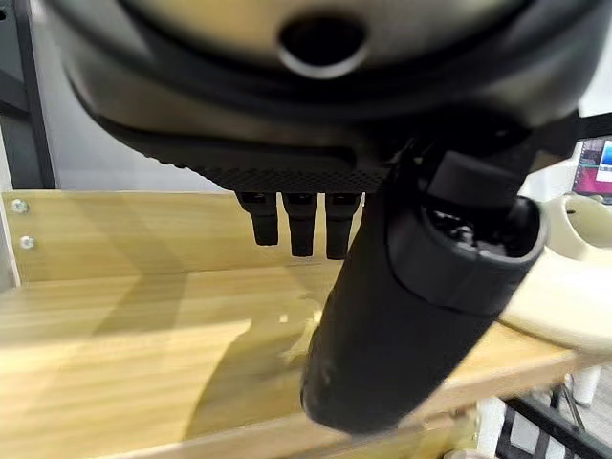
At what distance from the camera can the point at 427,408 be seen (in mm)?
131

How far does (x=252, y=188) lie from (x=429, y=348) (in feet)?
0.207

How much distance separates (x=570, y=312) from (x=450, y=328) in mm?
184

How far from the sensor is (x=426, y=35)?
0.042m

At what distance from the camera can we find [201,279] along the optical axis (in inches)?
11.82

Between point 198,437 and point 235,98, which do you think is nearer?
point 235,98

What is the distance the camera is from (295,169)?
0.069 meters

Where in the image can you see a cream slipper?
(575, 278)

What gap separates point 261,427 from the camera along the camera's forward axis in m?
0.109

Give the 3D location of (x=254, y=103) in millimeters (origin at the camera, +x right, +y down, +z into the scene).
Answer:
(-11, -23, 50)

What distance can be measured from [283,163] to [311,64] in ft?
0.074

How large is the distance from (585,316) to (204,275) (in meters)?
0.319

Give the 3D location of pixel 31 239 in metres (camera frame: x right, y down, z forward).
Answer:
(-0.266, -0.001, 0.262)

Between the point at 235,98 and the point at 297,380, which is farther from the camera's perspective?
the point at 297,380

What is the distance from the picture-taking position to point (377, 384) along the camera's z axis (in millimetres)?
77

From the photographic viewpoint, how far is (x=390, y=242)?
2.40 inches

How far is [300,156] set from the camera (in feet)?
0.203

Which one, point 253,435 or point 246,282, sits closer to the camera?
point 253,435
